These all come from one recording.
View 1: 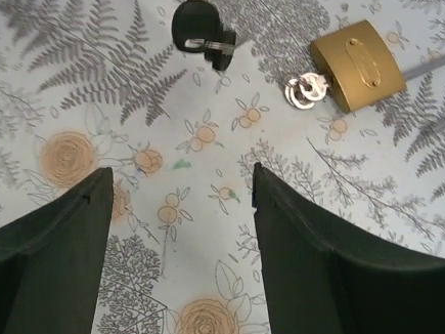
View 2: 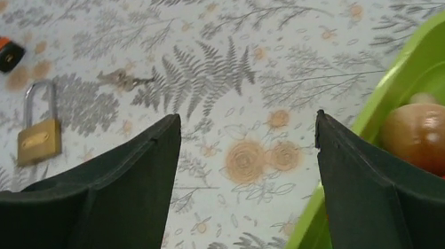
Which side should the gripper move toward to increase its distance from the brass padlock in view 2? right
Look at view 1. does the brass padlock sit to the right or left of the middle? right
